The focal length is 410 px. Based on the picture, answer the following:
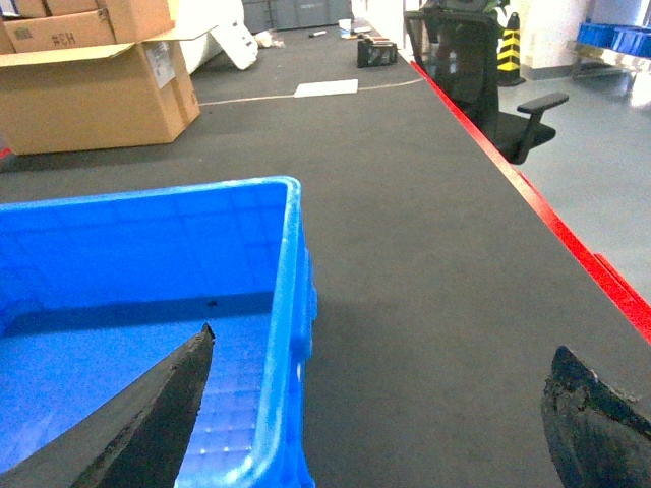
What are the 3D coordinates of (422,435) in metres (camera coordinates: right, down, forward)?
(0.083, 0.169, 0.375)

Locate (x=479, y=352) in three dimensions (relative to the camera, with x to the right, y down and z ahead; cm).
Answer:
(16.1, 10.9, 44.6)

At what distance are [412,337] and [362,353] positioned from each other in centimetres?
6.2

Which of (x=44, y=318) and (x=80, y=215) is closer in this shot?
(x=80, y=215)

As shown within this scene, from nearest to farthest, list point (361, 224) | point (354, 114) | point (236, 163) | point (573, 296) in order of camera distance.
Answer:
point (573, 296) < point (361, 224) < point (236, 163) < point (354, 114)

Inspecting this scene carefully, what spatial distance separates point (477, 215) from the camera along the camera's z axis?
0.680 m

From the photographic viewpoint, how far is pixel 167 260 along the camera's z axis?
0.492 meters

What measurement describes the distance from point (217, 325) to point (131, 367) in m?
0.103

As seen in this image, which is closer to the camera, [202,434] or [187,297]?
[202,434]

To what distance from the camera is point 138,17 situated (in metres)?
0.941

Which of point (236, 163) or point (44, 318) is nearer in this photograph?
point (44, 318)

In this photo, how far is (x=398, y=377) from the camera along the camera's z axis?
429mm

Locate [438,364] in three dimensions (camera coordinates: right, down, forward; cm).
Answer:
(11.4, 12.0, 43.8)

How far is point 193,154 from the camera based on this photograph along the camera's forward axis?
1008 millimetres

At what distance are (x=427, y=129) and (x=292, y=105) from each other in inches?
18.54

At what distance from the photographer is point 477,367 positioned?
430 millimetres

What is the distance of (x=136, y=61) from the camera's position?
37.79 inches

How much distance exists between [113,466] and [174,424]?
1.7 centimetres

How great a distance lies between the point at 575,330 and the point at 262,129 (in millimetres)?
898

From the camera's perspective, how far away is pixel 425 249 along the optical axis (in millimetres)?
613

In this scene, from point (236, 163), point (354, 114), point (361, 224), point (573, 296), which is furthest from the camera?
point (354, 114)

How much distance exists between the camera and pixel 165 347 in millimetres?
476

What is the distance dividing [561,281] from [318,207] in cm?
40.8
